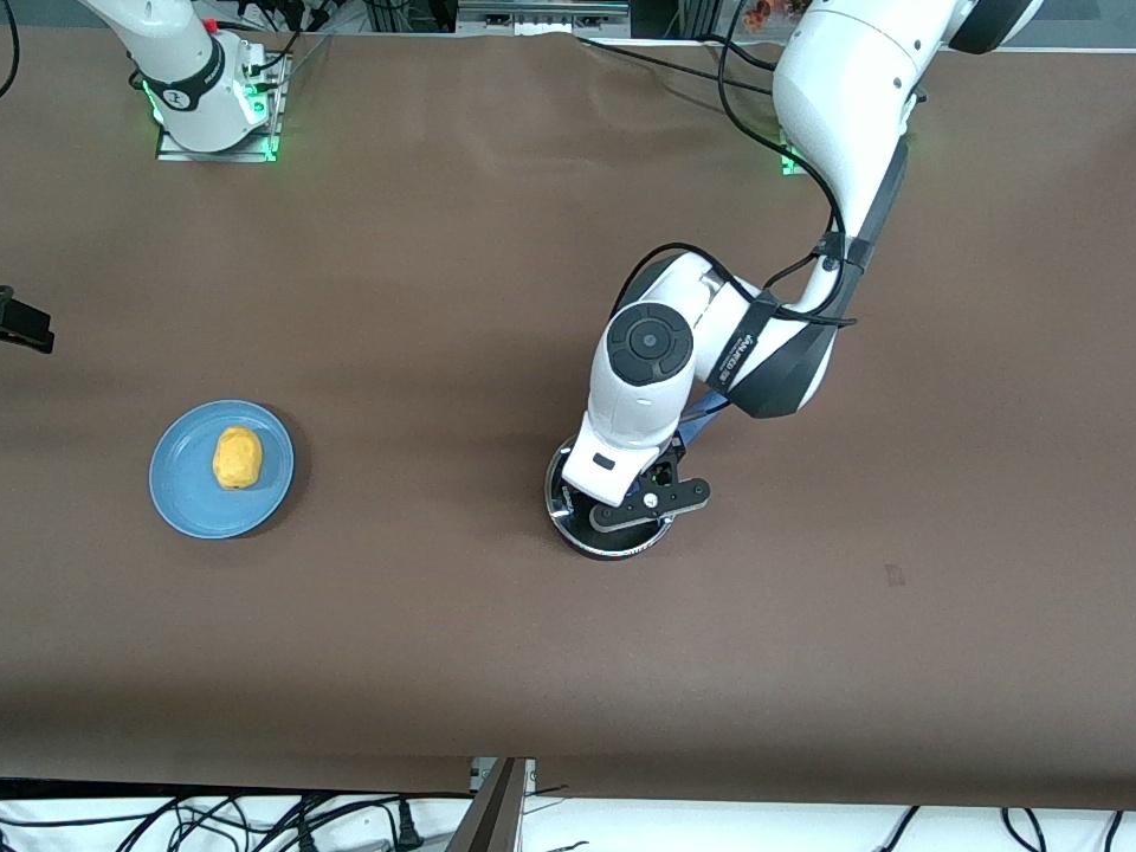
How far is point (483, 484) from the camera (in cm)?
108.5
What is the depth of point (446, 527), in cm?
106.4
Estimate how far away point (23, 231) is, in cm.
121.7
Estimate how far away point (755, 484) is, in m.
1.082
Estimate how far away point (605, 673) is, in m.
1.001
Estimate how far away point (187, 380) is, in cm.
113.4
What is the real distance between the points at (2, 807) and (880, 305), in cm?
137.4
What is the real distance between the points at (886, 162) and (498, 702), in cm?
75.0
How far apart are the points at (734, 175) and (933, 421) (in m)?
0.488
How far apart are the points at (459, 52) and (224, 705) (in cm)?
107.9
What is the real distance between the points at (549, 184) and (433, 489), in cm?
52.2
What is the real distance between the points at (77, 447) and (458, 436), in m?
0.544
